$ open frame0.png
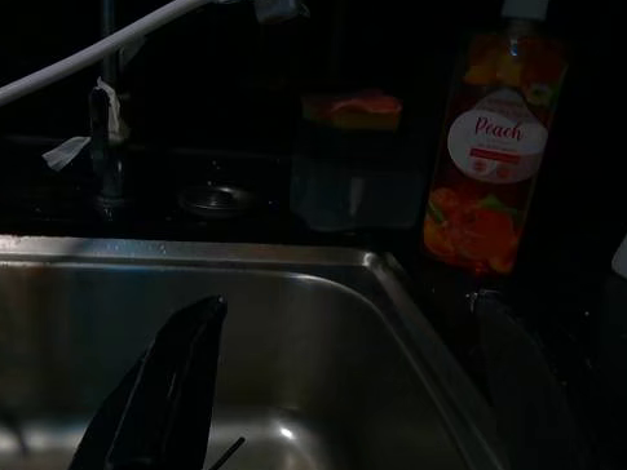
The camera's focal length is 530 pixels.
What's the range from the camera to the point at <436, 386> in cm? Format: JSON {"value_cm": 37.4}
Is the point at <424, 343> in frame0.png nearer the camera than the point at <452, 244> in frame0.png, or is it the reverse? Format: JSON {"value": "point at <424, 343> in frame0.png"}
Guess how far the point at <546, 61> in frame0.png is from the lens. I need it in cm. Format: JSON {"value_cm": 42.0}
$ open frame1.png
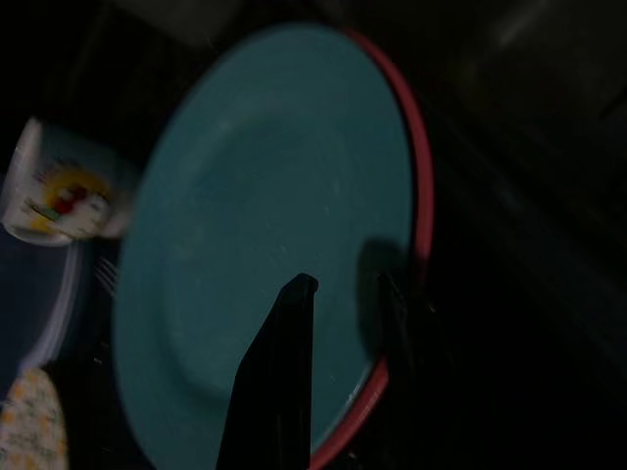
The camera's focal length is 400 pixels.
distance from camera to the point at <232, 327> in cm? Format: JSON {"value_cm": 19.8}
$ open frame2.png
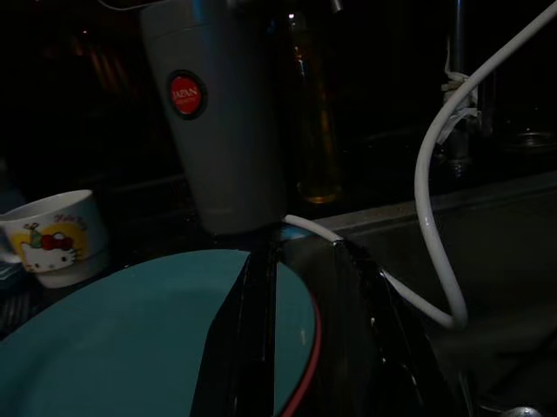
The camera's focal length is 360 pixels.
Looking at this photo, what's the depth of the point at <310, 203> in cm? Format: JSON {"value_cm": 46.4}
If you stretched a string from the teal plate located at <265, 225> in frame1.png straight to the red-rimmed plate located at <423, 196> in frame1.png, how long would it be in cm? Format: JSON {"value_cm": 10.1}
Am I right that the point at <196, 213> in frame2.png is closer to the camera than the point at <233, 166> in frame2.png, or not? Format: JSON {"value": false}
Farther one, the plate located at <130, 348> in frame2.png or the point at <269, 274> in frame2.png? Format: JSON {"value": "plate located at <130, 348> in frame2.png"}
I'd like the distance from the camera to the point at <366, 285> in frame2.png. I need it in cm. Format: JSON {"value_cm": 8.0}
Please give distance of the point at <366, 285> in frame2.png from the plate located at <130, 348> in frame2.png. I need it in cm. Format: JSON {"value_cm": 22.9}
